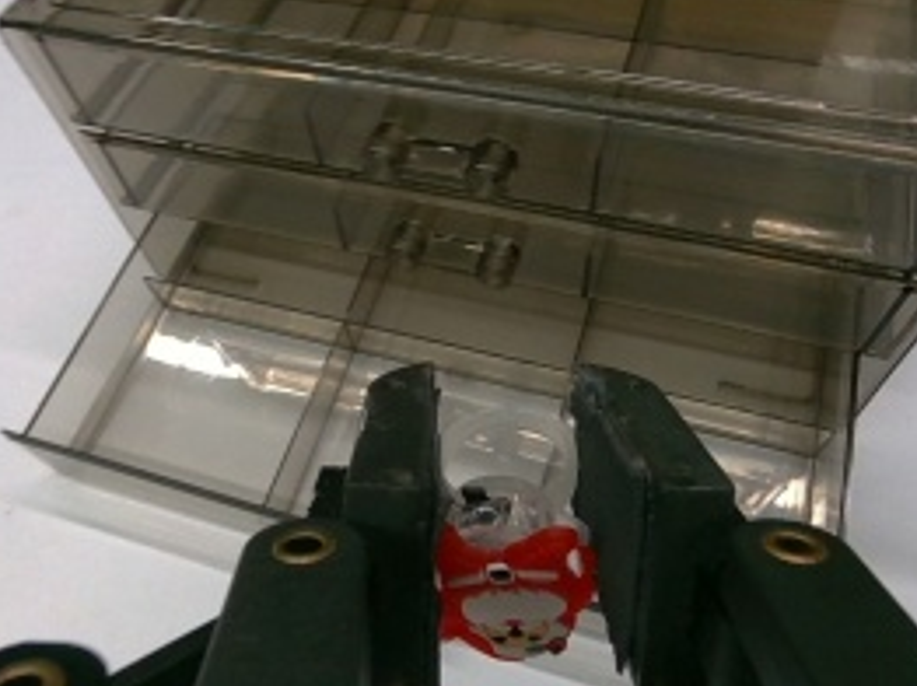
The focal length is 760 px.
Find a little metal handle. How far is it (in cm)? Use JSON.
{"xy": [400, 159], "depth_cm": 17.9}
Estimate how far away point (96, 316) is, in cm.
23.9
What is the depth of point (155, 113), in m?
0.202
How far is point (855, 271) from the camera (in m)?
0.168
